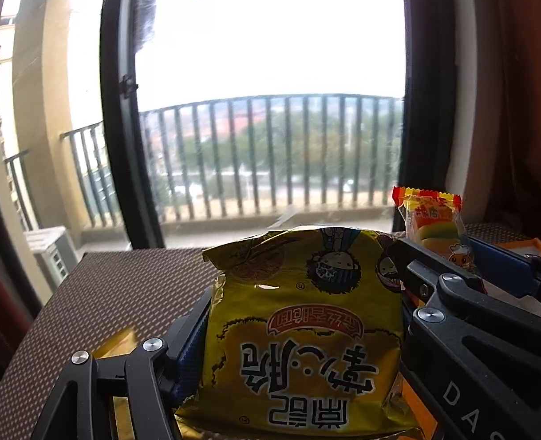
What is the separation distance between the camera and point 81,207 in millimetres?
1994

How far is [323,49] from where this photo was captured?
53.5cm

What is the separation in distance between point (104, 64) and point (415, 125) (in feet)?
2.49

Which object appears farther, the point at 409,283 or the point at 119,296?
the point at 119,296

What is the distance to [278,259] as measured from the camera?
10.4 cm

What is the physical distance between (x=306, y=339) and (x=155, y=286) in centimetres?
43.0

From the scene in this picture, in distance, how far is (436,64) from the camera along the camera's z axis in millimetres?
474

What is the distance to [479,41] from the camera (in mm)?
348

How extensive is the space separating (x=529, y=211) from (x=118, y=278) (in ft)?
2.89

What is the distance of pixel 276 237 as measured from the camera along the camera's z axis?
106 millimetres

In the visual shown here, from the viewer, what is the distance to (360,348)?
0.08 m

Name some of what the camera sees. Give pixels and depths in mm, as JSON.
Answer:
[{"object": "yellow snack bag", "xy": [308, 332], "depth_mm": 83}]

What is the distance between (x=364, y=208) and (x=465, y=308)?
0.70 meters

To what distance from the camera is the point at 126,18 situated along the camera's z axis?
46.2 centimetres

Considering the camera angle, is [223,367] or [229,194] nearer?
[223,367]

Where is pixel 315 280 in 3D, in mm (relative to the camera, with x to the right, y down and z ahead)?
(16, 22, 95)

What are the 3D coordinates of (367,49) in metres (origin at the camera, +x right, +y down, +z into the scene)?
(0.213, -0.403, 0.528)

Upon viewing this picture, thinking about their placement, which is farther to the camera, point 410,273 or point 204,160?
point 204,160
